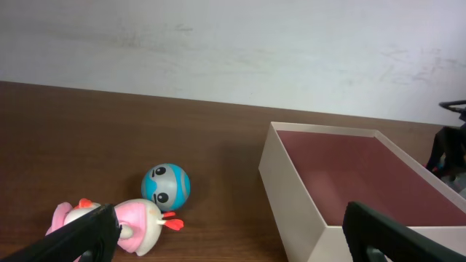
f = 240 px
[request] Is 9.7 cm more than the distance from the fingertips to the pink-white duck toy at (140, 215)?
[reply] no
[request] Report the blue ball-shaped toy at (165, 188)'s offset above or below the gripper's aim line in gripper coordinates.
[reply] 0.105 m down
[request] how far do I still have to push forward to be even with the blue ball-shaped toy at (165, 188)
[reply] about 0.142 m
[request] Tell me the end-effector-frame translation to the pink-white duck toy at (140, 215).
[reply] 0.092 m left, then 0.106 m down, then 0.102 m forward
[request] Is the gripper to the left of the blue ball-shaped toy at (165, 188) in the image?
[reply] no
